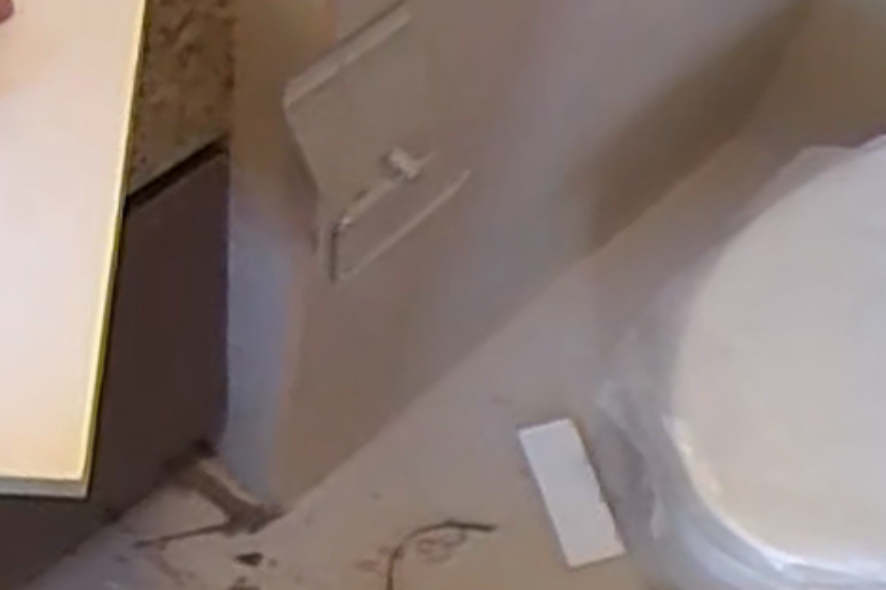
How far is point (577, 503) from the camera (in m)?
1.587
